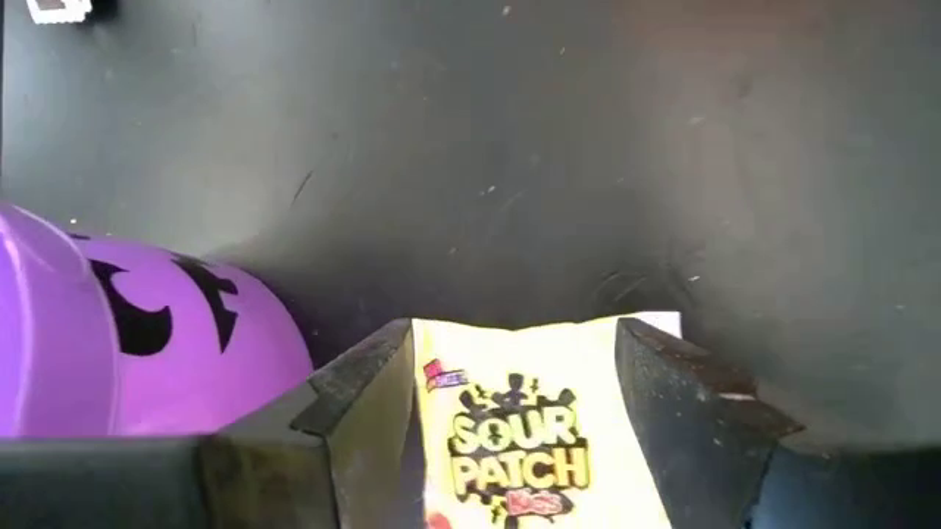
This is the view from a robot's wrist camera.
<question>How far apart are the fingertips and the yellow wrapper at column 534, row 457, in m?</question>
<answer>0.032m</answer>
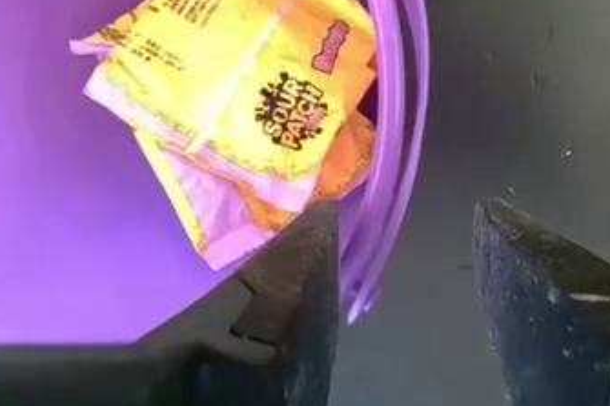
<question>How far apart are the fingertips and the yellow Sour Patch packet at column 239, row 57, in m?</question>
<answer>0.070m</answer>
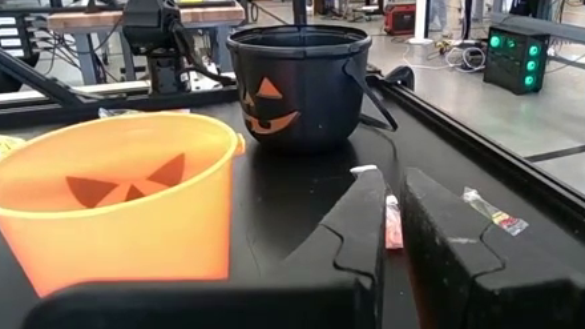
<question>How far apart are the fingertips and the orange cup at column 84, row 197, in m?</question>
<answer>0.298m</answer>
